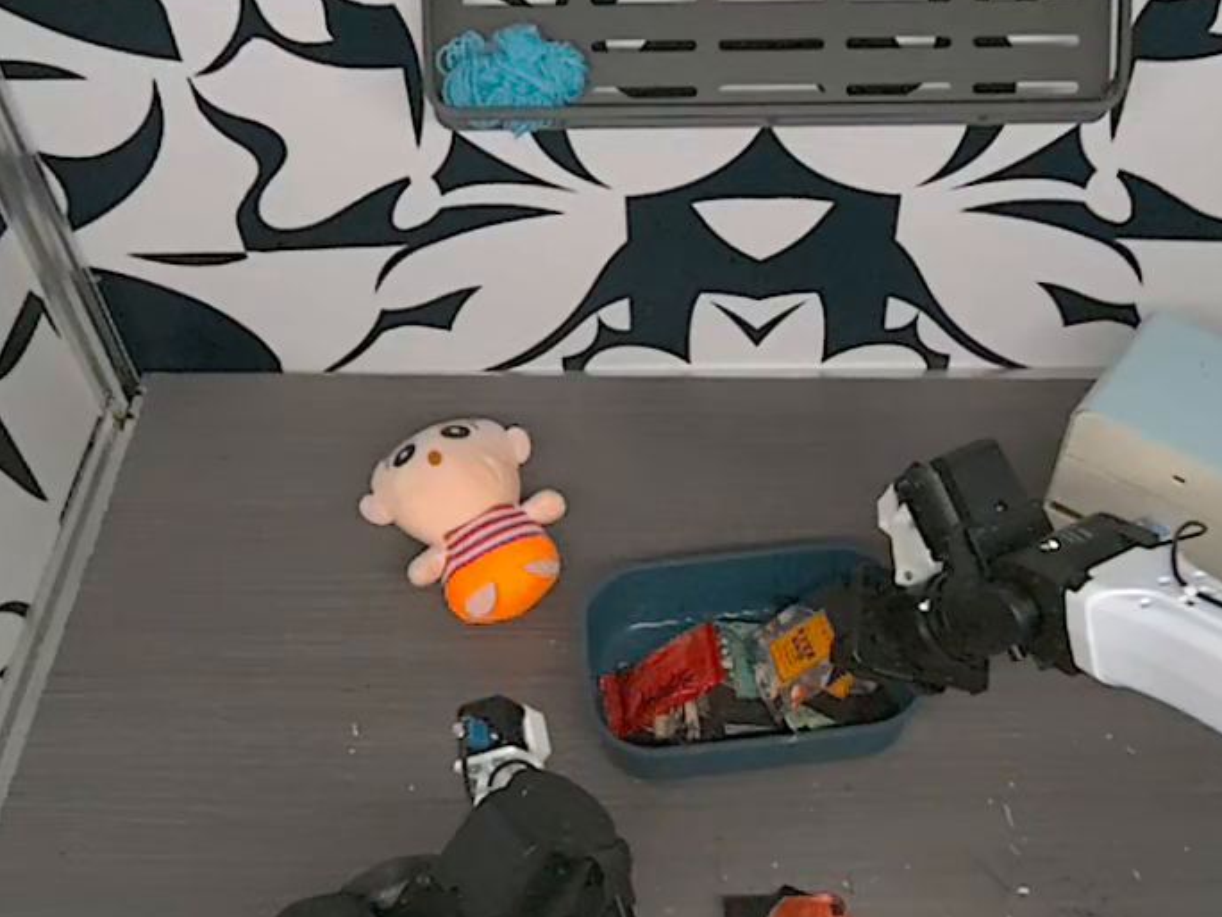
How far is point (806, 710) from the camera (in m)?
0.962
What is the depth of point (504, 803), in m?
0.602
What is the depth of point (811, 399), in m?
1.237
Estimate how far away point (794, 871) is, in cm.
92.9
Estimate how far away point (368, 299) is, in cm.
120.2
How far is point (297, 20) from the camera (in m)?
0.999
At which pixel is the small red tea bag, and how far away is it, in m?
(658, 696), 0.984 m
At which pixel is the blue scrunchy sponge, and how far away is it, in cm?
(511, 70), 92.0 cm
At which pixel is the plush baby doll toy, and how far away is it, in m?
(454, 483), 1.047 m
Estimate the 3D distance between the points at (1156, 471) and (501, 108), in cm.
54.3
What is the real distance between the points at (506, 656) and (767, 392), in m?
0.369
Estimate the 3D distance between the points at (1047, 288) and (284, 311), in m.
0.678
